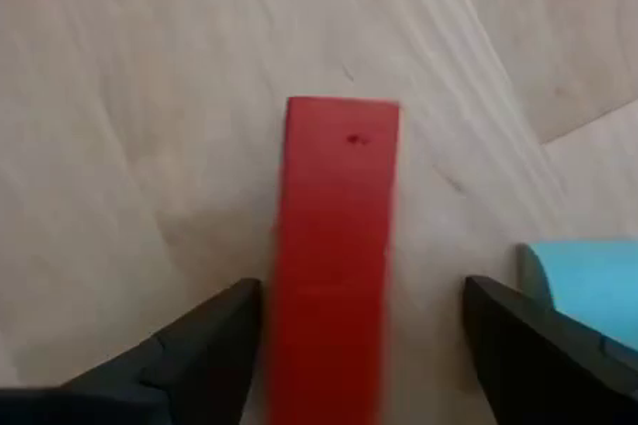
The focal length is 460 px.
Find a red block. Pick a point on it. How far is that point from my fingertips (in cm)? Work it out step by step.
Where the fingertips would meet: at (368, 294), depth ≈ 10.9 cm
Red block: at (327, 307), depth ≈ 9.2 cm
Forward = object depth − fingertip depth = 9.2 − 10.9 = -1.7 cm
Right of the fingertips ≈ -1.0 cm
Down from the fingertips ≈ 0.0 cm
Straight-line distance = √(forward² + right² + down²) = √((-1.7)² + (-1.0)² + 0.0²) = 2.0 cm
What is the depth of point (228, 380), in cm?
8.0
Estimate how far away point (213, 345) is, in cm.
7.2
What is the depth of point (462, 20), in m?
0.111
